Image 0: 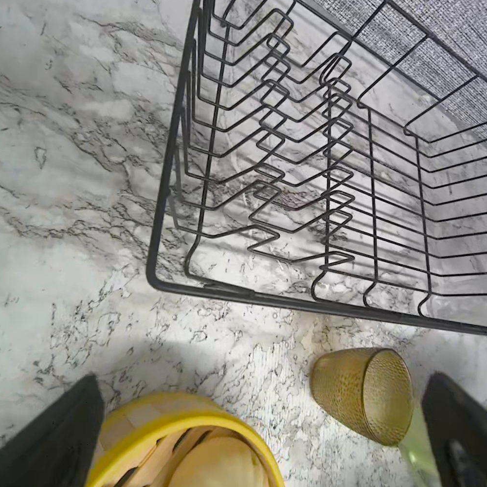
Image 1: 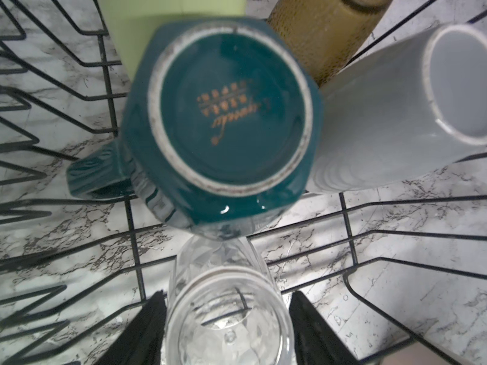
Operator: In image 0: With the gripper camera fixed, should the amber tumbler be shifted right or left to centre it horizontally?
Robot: Left.
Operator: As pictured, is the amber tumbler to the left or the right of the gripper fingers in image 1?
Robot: Right.
